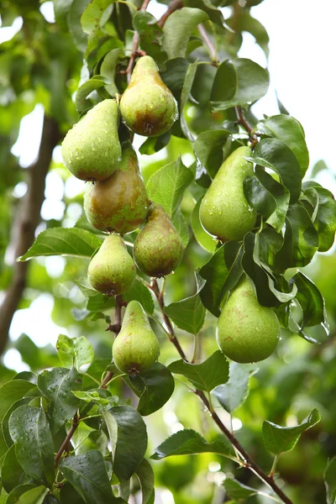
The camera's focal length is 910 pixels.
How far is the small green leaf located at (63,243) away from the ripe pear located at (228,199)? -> approx. 212 millimeters
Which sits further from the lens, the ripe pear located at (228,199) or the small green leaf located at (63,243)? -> the small green leaf
